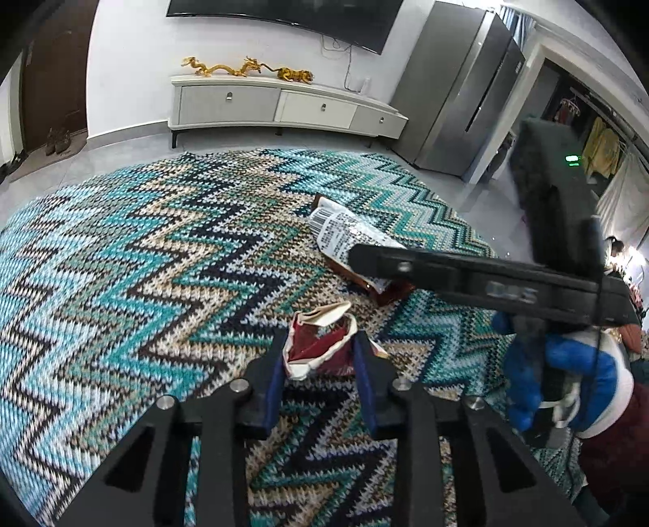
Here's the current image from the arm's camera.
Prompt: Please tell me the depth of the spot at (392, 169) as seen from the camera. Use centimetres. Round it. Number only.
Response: 36

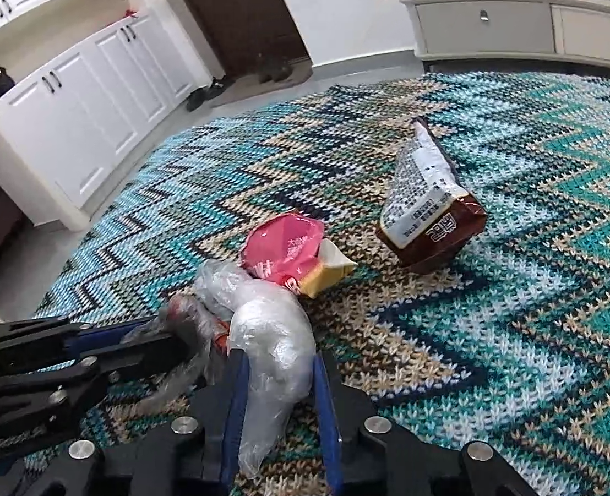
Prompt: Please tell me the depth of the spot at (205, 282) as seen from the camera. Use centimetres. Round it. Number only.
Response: 15

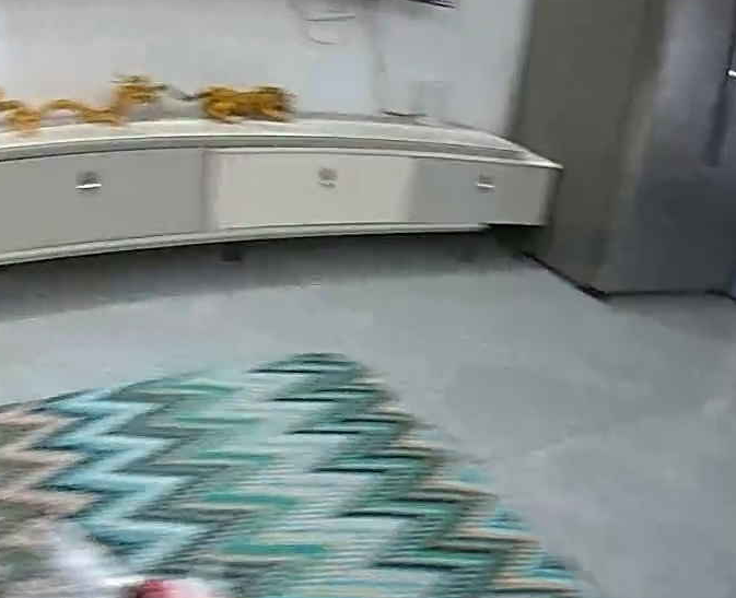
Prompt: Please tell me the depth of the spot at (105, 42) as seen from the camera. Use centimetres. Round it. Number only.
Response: 161

